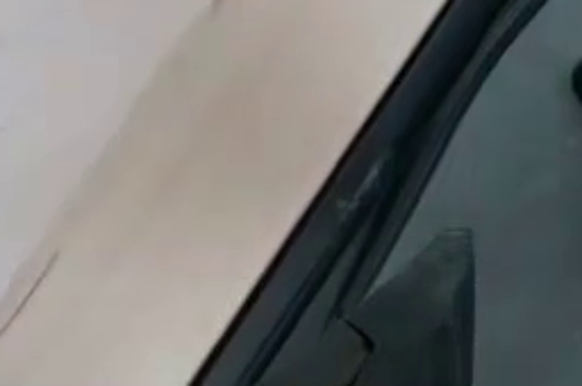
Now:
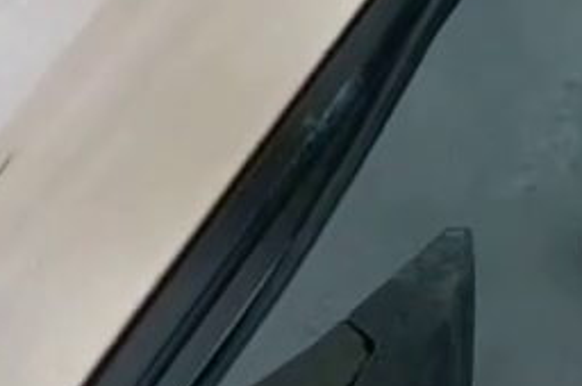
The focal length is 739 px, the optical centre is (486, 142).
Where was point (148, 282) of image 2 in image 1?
[189, 369]
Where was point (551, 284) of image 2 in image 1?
out of view
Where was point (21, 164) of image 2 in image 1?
[63, 264]
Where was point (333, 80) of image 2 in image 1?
[361, 162]
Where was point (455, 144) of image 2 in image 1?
[484, 143]
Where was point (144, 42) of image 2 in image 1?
[176, 137]
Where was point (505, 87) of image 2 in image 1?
[533, 85]
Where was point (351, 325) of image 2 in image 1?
on the gripper
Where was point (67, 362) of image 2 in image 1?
out of view
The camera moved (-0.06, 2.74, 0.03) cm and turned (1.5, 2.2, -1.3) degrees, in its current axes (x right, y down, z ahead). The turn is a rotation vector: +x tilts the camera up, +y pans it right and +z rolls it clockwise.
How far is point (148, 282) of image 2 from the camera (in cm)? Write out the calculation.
Match in image 1: (189, 369)
Lens distortion: small
With the camera's turn undone = (189, 369) rotated by (-1.5, -2.2, 1.3) degrees = (147, 387)
Parallax in y = 387 - 282 = 105 px
Pixels from centre = 387 - 142 = 245 px
Depth = (focal length * move down - pixels from centre * move ahead) / parallax = (739 * 2.74 - 245 * 0.03) / 105 = (2024.86 - 7.35) / 105 = 2017.51 / 105 = 19.2 cm
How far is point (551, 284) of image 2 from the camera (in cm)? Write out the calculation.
Match in image 1: out of view, so can't triangulate
Depth: about 119.0 cm
